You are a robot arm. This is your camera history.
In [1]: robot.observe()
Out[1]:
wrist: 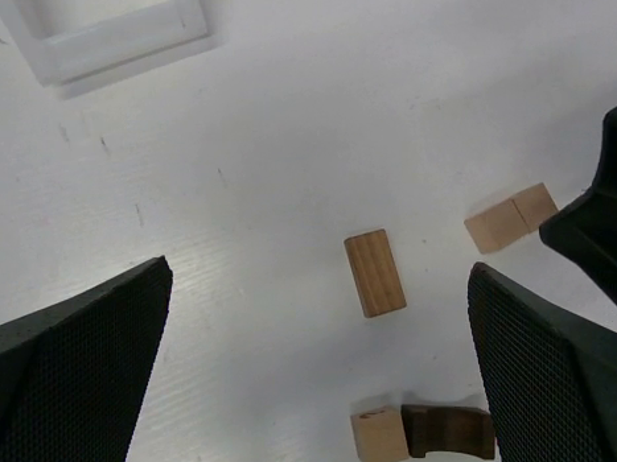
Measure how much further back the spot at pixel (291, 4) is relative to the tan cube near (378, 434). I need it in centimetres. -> 7.2
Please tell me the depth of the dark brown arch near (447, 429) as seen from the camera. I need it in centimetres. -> 36.6
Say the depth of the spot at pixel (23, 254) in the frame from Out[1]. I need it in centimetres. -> 36.4
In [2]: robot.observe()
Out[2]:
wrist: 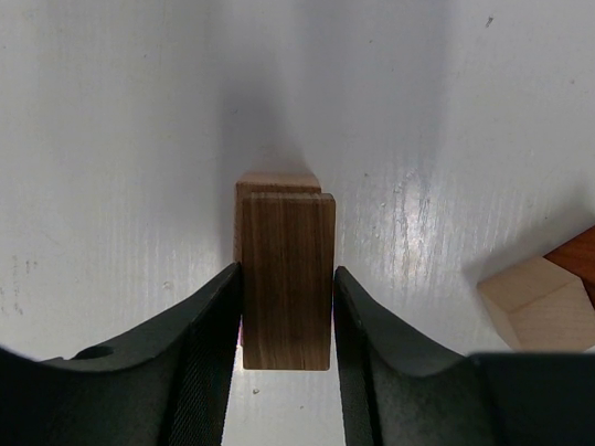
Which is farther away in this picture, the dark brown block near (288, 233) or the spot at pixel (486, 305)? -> spot at pixel (486, 305)
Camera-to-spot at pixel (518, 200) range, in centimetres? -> 17.8
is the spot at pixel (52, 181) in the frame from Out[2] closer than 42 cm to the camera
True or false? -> true
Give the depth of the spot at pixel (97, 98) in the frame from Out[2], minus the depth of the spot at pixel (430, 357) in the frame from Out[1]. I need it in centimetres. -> -21.7
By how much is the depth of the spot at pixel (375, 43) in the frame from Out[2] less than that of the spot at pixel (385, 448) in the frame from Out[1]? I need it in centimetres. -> 17.9
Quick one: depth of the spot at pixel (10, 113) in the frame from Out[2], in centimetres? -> 16.9
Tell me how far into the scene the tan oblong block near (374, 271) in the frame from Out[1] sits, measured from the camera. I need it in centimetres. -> 37.6
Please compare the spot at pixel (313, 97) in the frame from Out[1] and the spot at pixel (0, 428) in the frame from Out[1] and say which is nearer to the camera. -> spot at pixel (0, 428) in the frame from Out[1]
